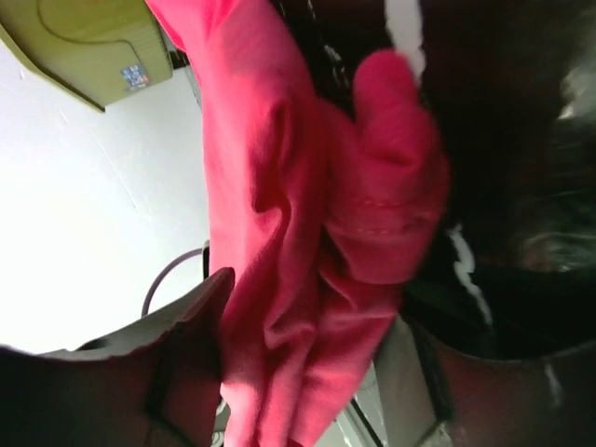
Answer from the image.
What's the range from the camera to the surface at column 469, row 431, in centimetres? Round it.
6

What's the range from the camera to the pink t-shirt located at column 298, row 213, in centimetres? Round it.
8

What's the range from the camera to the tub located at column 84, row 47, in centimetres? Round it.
41

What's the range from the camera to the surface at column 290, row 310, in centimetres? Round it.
10

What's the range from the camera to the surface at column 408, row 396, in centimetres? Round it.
9

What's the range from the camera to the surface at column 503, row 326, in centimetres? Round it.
8

